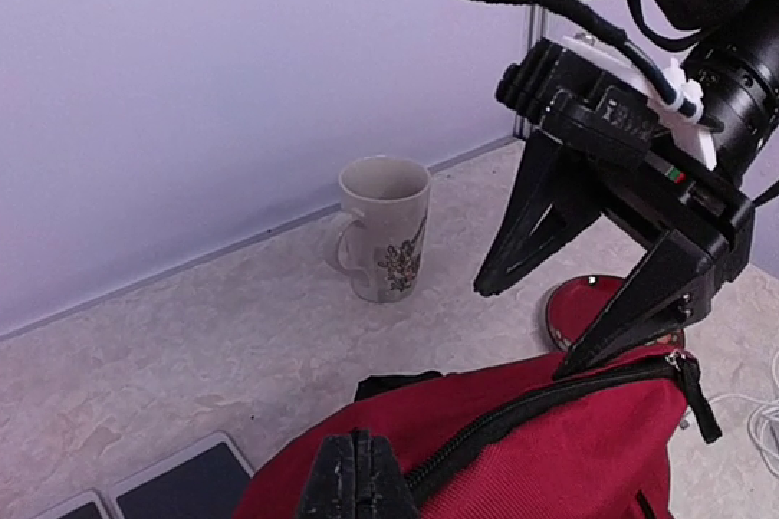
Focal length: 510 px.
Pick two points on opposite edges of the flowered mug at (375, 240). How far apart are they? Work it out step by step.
Actual span ≈ 15.7 cm
Endpoints: (366, 300), (389, 156)
Span in the image = √((389 - 366)² + (300 - 156)²) = 146 px
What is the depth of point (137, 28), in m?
0.483
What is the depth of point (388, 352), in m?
0.487
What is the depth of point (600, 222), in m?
0.657
